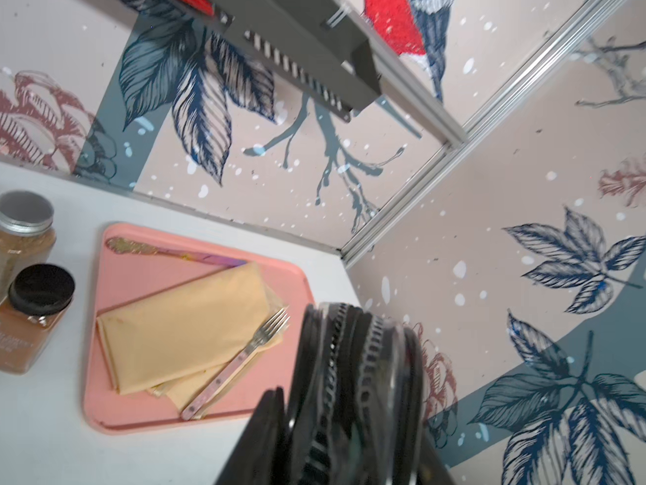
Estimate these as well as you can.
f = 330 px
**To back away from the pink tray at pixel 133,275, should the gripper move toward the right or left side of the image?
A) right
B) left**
A)

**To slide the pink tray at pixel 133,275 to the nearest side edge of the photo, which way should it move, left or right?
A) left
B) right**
A)

